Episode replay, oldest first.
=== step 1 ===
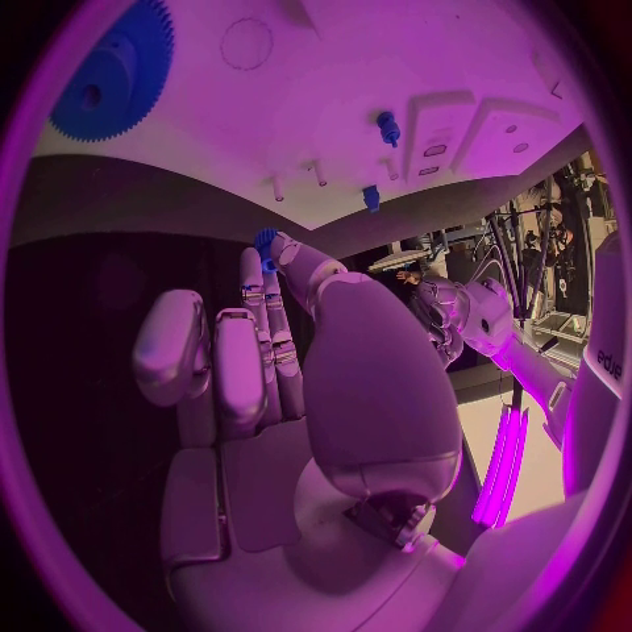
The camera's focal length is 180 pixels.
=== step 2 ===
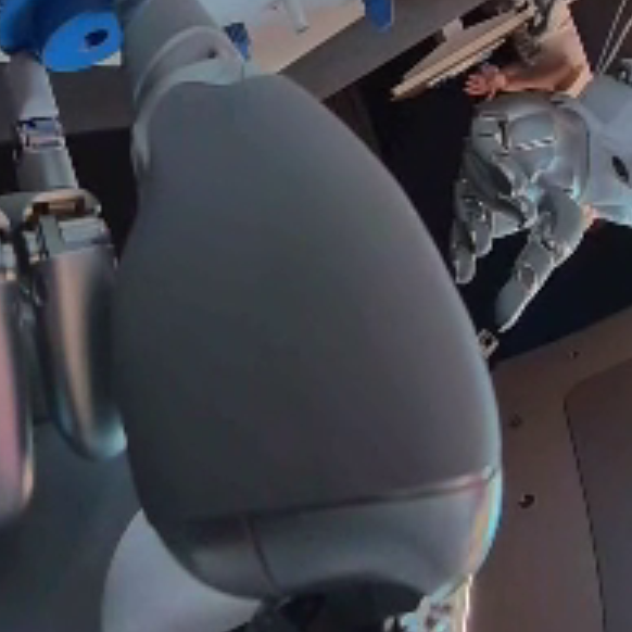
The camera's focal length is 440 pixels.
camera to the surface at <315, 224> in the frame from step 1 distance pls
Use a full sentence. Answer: By my estimate, the surface at <315, 224> in the frame from step 1 is 28.6 centimeters from the camera.
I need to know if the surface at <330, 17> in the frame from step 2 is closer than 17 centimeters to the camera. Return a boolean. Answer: false
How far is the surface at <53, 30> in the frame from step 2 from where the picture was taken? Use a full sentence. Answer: The surface at <53, 30> in the frame from step 2 sits 9.3 centimeters from the camera.
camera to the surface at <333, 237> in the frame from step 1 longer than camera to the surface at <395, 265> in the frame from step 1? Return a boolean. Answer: false
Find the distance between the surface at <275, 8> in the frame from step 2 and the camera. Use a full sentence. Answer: The surface at <275, 8> in the frame from step 2 appears at a camera distance of 22.4 centimeters.
